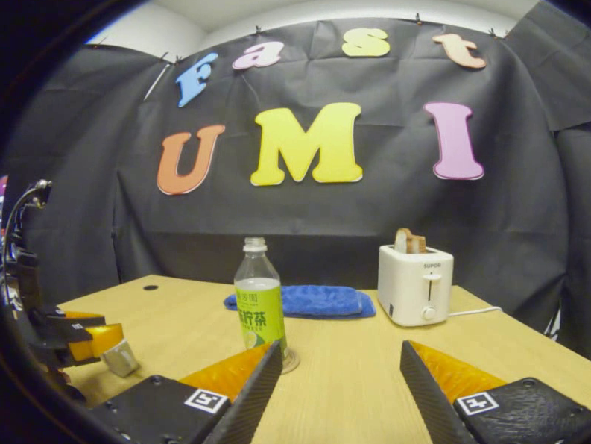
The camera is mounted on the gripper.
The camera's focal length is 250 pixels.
Question: Let me know the depth of the spot at (x=334, y=343). Round it.
Answer: 36cm.

Question: i need the depth for the spot at (x=436, y=201)
Round it.
Answer: 58cm.

Question: Between the spot at (x=334, y=343) and the spot at (x=436, y=201), how far is it? Round it.
Answer: 50cm.

Question: between the spot at (x=462, y=122) and the spot at (x=169, y=286) which is further from camera
Answer: The spot at (x=169, y=286).

Question: depth from camera for the spot at (x=441, y=156)
Round it.
Answer: 56cm.

Question: how far away is the spot at (x=317, y=219) from the camera in this shot
Round it.
Answer: 69cm.

Question: How far into the scene is the spot at (x=375, y=268), counting from the camera? Round it.
Answer: 64cm.

